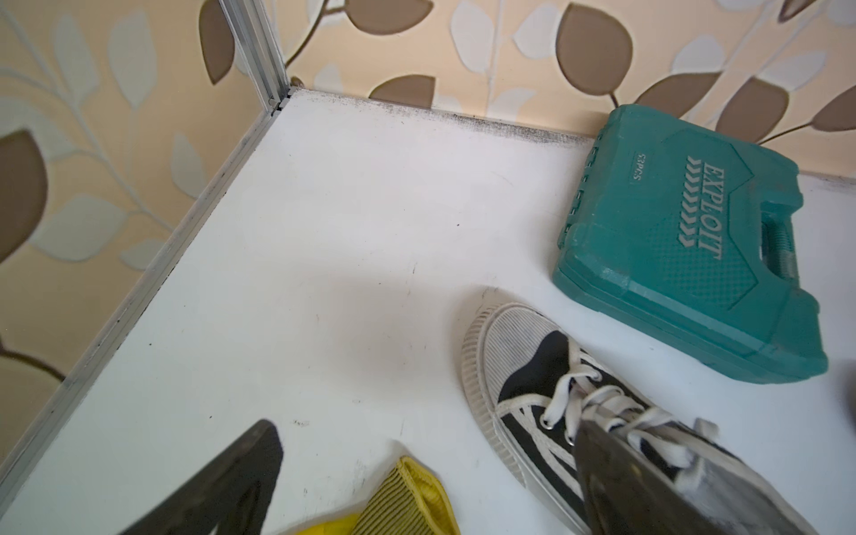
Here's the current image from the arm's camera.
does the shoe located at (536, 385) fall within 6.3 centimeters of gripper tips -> No.
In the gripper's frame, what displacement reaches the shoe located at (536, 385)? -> 7.6 centimeters right; 7.3 centimeters down; 8.7 centimeters forward.
